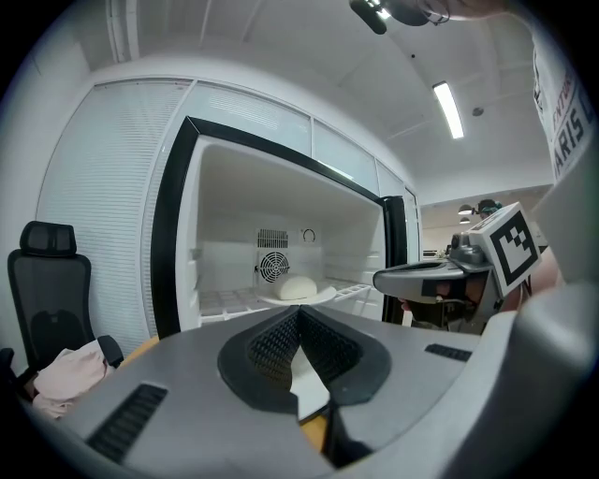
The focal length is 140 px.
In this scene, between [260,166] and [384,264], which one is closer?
[260,166]

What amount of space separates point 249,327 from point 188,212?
99 mm

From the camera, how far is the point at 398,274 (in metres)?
0.13

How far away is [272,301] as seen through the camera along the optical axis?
209 mm

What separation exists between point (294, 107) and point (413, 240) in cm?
297.6

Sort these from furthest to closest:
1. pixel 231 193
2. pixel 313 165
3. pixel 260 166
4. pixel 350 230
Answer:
1. pixel 350 230
2. pixel 231 193
3. pixel 313 165
4. pixel 260 166

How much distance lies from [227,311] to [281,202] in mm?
204

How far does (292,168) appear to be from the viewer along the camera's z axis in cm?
16.0

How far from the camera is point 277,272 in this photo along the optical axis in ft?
1.15

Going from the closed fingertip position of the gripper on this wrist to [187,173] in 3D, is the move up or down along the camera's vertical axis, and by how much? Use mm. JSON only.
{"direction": "up", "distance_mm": 108}

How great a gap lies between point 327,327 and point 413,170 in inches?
168.04

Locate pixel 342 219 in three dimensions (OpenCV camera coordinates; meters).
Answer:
(0.118, -0.052, 0.379)

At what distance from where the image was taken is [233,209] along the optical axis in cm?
28.1

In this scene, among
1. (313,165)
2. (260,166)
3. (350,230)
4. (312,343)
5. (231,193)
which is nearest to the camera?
(312,343)

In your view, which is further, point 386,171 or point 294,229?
point 386,171

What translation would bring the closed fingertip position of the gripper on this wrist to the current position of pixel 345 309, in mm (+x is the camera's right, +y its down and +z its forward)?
(122, 146, 249)

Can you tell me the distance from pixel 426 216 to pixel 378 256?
4133 mm

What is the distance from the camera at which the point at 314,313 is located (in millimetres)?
91

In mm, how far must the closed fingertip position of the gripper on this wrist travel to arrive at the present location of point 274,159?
150

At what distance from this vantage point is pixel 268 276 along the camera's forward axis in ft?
1.10

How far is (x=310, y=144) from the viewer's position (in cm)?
106.9

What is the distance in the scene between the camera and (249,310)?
0.18 meters

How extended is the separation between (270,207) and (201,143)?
0.19 m

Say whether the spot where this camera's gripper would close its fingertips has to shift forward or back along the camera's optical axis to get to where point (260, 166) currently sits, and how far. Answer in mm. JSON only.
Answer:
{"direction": "forward", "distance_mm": 38}

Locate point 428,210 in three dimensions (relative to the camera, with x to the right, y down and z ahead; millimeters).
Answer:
(3296, -717, 2837)

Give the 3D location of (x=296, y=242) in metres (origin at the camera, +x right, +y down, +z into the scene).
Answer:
(-0.009, 0.014, 0.398)

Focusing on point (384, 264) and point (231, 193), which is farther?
point (384, 264)
